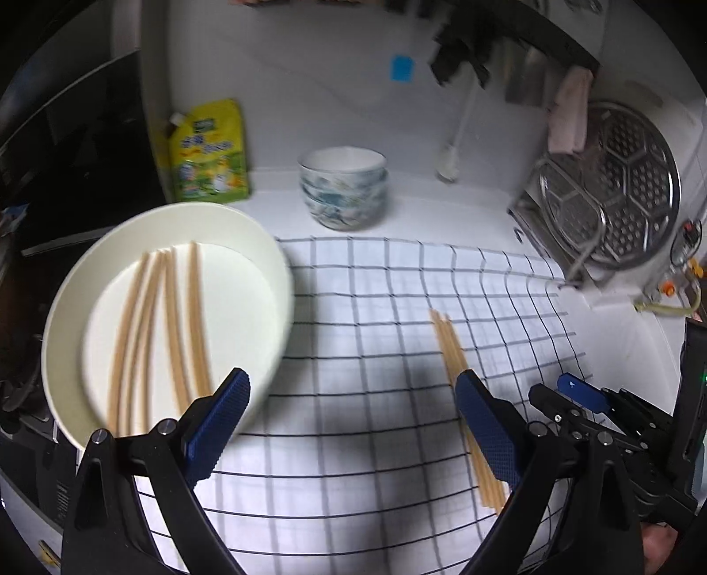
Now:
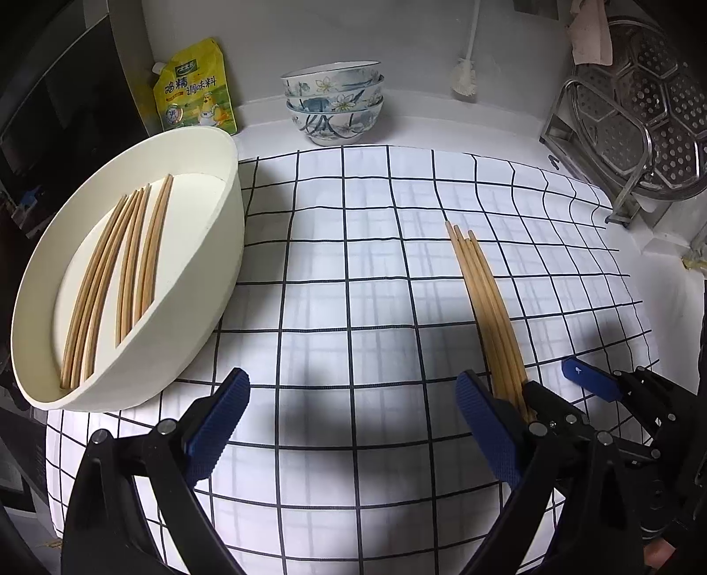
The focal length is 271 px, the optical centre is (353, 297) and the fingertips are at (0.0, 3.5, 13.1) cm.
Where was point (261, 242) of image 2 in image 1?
[291, 322]
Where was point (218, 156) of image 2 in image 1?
[244, 236]
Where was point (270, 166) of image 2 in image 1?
[288, 249]
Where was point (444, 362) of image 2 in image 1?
[430, 412]
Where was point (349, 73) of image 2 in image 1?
[362, 174]
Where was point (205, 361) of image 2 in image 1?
[257, 418]
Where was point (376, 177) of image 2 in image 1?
[377, 267]
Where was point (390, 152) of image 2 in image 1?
[388, 245]
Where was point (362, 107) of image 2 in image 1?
[369, 203]
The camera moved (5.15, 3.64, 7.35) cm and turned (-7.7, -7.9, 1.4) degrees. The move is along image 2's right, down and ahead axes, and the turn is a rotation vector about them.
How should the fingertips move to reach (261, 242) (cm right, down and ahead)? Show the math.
In image 1: (291, 322)
Lens distortion: small
Without the rotation = (291, 322) rotated by (7.7, 7.9, -1.4) degrees = (330, 286)
Shift in x = 330 − 261 = 69 px
Pixels from centre = 330 − 353 = -23 px
Depth = (focal length × move right − pixels from centre × move ahead) ÷ shift = (271 × 5.15 − (-23) × 7.35) ÷ 69 = (1395.65 − (-169.05)) ÷ 69 = 1564.7 ÷ 69 = 22.7 cm
Right of the camera ≈ -8.1 cm
Down from the camera ≈ -4.9 cm
From the fingertips = (right, down, depth) − fingertips = (-8.1, -4.9, 22.7) − (0.0, 3.5, 13.1) = (-8.1, -8.4, 9.6) cm
Between the fingers? no
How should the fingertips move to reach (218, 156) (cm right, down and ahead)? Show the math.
In image 1: (244, 236)
Lens distortion: too large to triangulate
Depth by eye ≈ 20.6 cm
Right of the camera ≈ -12.7 cm
Down from the camera ≈ -13.1 cm
From the fingertips = (right, down, depth) − fingertips = (-12.7, -13.1, 20.6) − (0.0, 3.5, 13.1) = (-12.7, -16.6, 7.5) cm
Between the fingers? no
